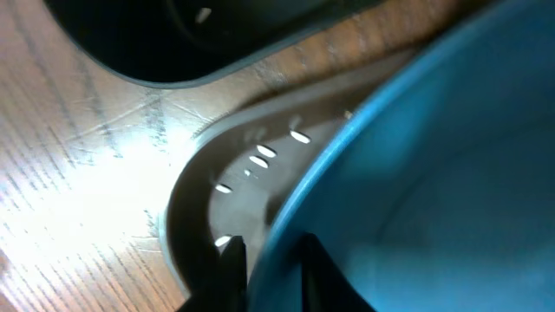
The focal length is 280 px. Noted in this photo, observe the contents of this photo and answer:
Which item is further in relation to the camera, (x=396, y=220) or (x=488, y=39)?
(x=396, y=220)

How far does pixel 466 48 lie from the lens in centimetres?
8.2

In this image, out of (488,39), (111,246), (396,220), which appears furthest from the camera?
(111,246)

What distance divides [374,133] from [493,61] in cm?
3.9

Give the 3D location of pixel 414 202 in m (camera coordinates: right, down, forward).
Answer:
(0.050, 0.017, 0.101)

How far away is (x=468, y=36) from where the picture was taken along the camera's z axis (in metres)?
0.082

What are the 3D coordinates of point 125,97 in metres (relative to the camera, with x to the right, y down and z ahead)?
(-0.055, -0.021, 0.104)

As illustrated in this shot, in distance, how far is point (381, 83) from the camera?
90mm

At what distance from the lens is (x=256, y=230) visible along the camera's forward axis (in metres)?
0.111

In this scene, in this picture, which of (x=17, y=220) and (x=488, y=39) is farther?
(x=17, y=220)

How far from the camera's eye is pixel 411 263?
0.354 feet

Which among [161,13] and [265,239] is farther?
[265,239]

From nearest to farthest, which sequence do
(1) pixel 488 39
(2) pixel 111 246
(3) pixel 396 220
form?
(1) pixel 488 39 < (3) pixel 396 220 < (2) pixel 111 246

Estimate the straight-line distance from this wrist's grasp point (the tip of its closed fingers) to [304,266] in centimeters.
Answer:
1.5

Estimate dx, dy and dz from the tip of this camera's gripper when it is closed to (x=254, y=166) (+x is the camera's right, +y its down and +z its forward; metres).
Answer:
(-0.007, -0.030, 0.009)

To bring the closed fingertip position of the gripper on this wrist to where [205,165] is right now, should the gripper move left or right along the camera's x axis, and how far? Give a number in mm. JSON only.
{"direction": "left", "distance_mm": 26}

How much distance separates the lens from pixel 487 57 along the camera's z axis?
0.268ft

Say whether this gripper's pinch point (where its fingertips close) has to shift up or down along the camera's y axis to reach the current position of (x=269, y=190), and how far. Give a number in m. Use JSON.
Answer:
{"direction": "up", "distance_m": 0.022}

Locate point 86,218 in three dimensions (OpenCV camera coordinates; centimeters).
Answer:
(-8.2, 2.8, 12.1)

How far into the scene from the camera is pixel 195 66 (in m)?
0.092

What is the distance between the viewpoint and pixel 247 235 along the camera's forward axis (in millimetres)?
112

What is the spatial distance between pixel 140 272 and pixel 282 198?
3.02 inches

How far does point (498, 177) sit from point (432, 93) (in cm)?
4.0

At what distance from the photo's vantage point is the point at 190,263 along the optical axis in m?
0.115

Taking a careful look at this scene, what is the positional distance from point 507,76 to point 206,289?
0.103m

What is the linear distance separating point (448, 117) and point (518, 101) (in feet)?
0.067

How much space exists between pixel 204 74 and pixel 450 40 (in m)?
0.077
